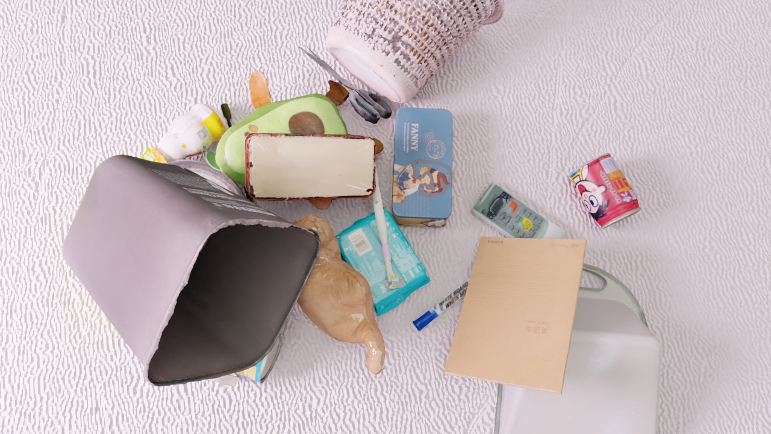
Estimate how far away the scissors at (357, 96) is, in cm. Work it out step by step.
Edges: (299, 48), (390, 116)
Physical size across the line of sight ≈ 17.6 cm
Apparent size = √((390 − 299)² + (116 − 48)²) = 114 px
Focal length ≈ 550 px
Depth = focal length × physical size ÷ apparent size = 550 × 17.6 ÷ 114 = 84.9 cm
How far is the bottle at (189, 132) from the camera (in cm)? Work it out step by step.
Edges: (161, 156), (216, 112)
Physical size across the line of sight ≈ 10.4 cm
Apparent size = √((216 − 161)² + (156 − 112)²) = 70 px
Depth = focal length × physical size ÷ apparent size = 550 × 10.4 ÷ 70 = 81.7 cm
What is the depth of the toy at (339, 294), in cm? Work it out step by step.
Edges: (294, 222), (384, 357)
Physical size across the line of sight ≈ 21.2 cm
Apparent size = √((384 − 294)² + (357 − 222)²) = 162 px
Depth = focal length × physical size ÷ apparent size = 550 × 21.2 ÷ 162 = 72.0 cm
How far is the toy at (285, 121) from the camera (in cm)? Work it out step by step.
Edges: (205, 158), (346, 88)
Physical size across the line of sight ≈ 22.6 cm
Apparent size = √((346 − 205)² + (158 − 88)²) = 157 px
Depth = focal length × physical size ÷ apparent size = 550 × 22.6 ÷ 157 = 79.2 cm
